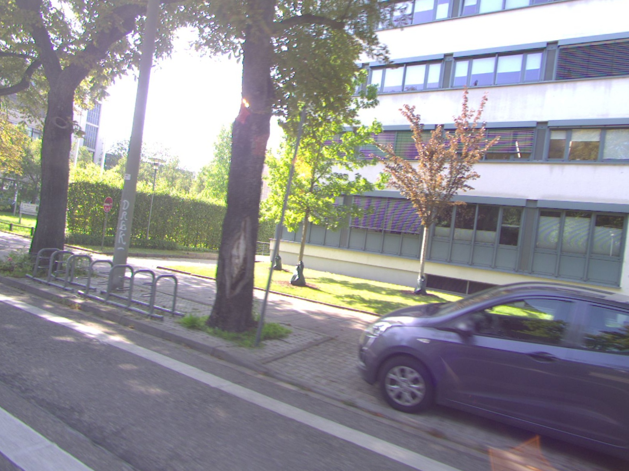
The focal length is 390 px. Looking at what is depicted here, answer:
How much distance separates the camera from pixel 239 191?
599 centimetres

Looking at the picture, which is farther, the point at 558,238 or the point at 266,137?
the point at 558,238

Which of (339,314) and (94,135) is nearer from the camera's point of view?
(339,314)

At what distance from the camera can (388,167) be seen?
14763 mm

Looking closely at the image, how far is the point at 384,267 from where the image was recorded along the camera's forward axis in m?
17.7

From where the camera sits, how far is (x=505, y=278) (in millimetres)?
14979

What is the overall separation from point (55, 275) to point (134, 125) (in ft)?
13.0

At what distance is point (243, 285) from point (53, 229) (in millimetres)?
6031

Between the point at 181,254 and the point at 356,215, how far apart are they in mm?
11917

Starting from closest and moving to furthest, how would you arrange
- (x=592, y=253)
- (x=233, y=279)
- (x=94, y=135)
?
(x=233, y=279)
(x=592, y=253)
(x=94, y=135)

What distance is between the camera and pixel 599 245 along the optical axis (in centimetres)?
1353

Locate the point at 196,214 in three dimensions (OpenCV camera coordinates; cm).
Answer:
(-676, -117, 2298)

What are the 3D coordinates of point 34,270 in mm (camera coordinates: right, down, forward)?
(-6356, 771, 9243)

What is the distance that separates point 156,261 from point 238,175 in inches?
477

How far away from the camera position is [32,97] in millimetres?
14055

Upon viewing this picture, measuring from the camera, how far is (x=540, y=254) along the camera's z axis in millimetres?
14489

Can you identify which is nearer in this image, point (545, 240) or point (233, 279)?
point (233, 279)

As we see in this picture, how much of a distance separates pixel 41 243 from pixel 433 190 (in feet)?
37.4

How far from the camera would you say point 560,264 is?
14.1 metres

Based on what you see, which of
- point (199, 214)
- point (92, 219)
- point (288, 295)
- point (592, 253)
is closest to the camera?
point (288, 295)

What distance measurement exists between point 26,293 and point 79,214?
12.2 meters

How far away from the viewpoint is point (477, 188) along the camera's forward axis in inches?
622

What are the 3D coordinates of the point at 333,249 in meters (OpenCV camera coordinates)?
(0.97, 0.68, 19.18)
